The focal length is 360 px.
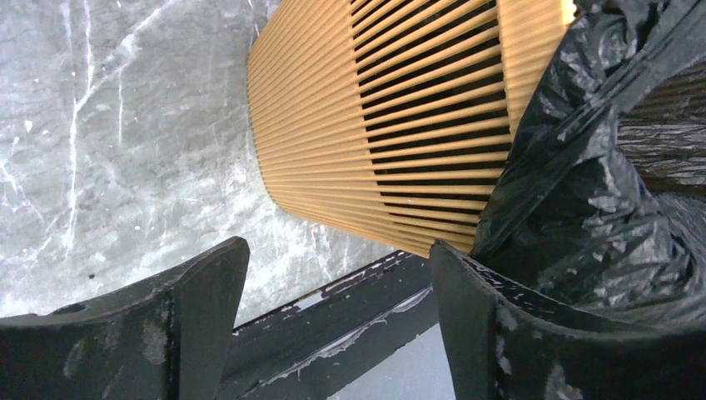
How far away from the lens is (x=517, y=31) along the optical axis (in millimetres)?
120

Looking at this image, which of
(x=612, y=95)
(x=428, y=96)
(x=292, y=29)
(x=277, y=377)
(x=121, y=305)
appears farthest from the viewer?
(x=277, y=377)

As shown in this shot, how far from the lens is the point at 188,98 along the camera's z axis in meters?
0.31

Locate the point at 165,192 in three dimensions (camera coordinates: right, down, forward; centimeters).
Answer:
(-16.0, -0.9, 30.6)

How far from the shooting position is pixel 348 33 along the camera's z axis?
0.597 ft

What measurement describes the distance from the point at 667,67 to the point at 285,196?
270 mm

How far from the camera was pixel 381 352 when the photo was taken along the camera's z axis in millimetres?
433

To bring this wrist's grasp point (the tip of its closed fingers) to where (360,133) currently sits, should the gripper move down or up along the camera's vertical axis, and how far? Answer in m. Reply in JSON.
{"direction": "up", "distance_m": 0.054}

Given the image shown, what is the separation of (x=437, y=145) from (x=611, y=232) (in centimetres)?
7.0

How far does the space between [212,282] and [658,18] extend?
0.16 metres

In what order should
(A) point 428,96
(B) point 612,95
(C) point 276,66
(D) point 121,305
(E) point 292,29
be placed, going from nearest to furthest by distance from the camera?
(D) point 121,305, (B) point 612,95, (A) point 428,96, (E) point 292,29, (C) point 276,66

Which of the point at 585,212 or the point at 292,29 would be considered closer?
the point at 585,212

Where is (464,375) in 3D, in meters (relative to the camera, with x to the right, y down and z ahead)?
(0.033, 0.050, 0.104)

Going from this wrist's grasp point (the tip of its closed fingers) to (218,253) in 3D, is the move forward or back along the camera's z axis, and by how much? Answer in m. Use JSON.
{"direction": "back", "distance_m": 0.030}

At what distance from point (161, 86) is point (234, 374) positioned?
0.27 metres

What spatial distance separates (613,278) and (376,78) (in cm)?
12.5

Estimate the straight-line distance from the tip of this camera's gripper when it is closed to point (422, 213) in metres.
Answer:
0.05

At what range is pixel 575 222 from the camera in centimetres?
11.8

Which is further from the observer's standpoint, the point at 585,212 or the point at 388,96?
the point at 388,96

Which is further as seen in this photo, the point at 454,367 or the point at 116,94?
the point at 116,94

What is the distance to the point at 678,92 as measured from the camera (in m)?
0.22

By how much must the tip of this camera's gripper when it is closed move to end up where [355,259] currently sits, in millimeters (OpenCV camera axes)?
(10, 48, 266)

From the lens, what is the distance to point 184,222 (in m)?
0.32

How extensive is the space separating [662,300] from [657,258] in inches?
0.55

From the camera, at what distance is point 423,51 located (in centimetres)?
14.8

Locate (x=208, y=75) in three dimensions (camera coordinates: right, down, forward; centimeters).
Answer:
(-12.9, -11.4, 32.2)

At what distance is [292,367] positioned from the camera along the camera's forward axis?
371 millimetres
